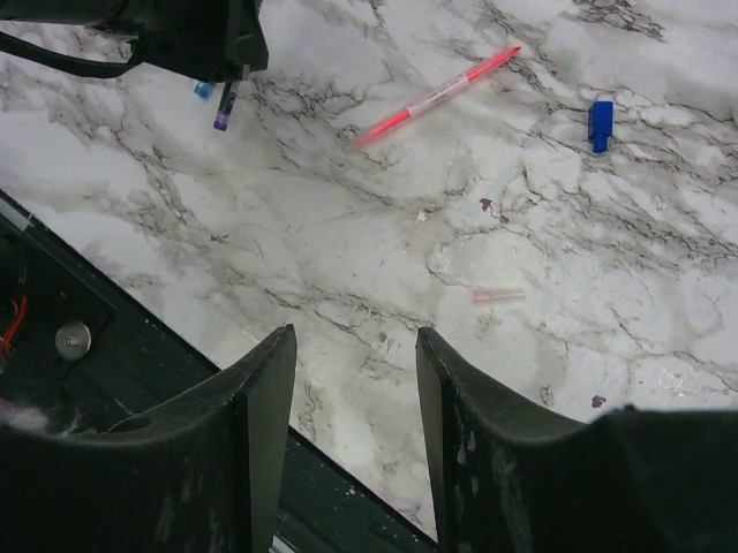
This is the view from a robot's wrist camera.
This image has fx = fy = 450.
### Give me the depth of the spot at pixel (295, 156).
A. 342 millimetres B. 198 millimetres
A

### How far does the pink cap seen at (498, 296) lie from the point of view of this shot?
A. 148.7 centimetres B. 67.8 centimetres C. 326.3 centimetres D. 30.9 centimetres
D

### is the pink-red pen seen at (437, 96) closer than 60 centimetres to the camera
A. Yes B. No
A

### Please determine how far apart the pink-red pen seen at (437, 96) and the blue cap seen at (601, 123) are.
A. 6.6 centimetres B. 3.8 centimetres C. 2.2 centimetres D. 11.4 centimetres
D

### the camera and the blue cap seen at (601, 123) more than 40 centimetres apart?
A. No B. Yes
A

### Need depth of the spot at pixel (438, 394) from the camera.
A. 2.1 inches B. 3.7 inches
B

